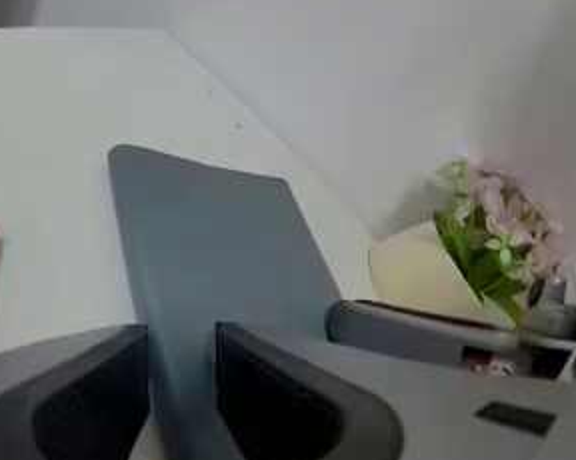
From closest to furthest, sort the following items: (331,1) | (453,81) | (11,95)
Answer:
(11,95), (331,1), (453,81)

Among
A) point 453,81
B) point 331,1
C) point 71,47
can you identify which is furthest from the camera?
point 453,81

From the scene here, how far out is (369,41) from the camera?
1.046ft

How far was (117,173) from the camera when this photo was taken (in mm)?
132

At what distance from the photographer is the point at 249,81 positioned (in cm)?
35.3

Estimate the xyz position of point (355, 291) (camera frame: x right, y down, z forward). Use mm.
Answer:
(62, 56, 291)

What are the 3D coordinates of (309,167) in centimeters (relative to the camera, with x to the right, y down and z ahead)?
(2.9, -8.0, 39.4)

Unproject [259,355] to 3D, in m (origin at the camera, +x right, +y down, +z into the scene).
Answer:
(-0.007, 0.038, 0.093)

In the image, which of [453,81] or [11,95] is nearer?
[11,95]

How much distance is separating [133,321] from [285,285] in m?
0.088

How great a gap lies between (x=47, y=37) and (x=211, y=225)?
0.639 feet

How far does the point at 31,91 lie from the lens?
116 millimetres

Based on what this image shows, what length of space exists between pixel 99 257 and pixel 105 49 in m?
0.205

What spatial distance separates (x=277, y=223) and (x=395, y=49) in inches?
10.51

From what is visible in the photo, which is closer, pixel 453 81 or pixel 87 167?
pixel 87 167

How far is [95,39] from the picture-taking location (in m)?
0.194

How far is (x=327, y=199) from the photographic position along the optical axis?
0.377 m

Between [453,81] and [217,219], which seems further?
[453,81]

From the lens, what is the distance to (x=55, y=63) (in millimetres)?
141

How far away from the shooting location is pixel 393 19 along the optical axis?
30.4 cm

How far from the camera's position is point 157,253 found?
0.131 meters

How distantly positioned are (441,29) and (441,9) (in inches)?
0.90

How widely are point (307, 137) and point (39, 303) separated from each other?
1.154ft
